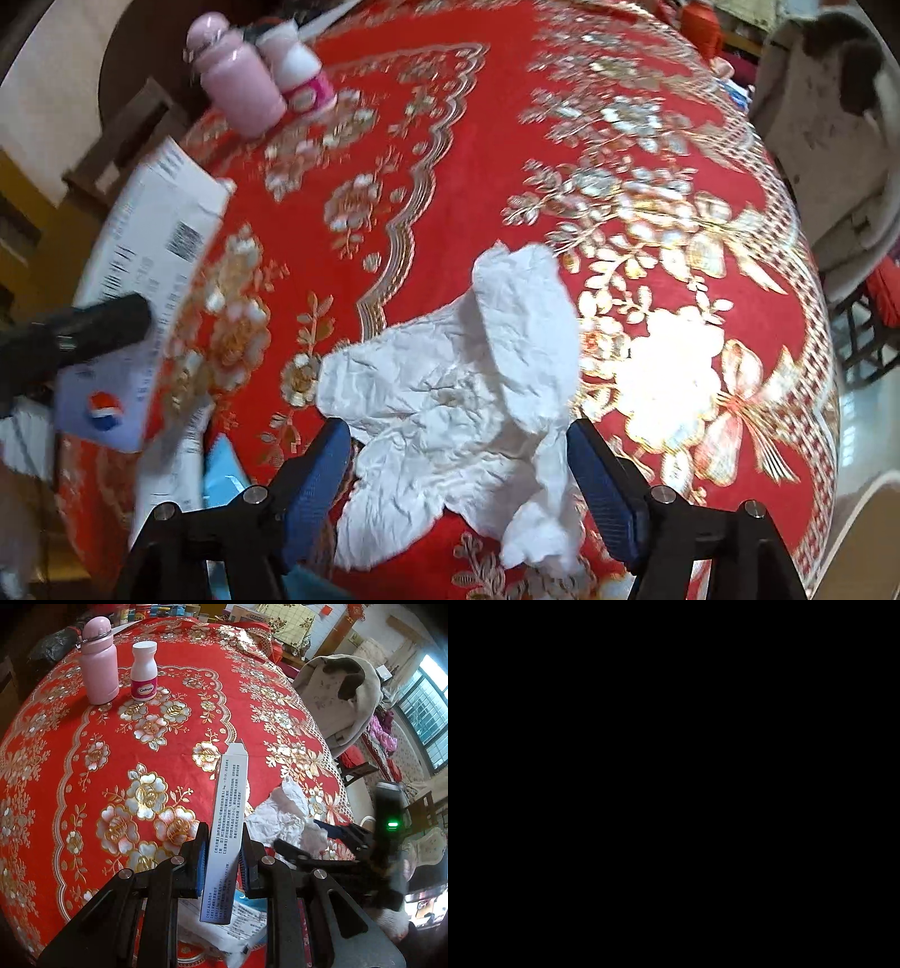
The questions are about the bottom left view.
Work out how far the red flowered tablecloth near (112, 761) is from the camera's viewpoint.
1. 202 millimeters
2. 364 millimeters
1. 202 millimeters
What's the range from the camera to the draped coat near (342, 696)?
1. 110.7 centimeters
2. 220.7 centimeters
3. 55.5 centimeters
3. 55.5 centimeters
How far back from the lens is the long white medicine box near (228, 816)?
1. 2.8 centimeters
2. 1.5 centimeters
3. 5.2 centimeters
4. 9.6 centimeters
4. 9.6 centimeters
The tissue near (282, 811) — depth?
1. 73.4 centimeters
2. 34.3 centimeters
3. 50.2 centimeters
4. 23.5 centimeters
4. 23.5 centimeters
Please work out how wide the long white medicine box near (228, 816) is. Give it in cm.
1.7 centimeters
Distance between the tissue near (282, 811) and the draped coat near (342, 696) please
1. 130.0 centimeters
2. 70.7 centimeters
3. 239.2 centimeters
2. 70.7 centimeters
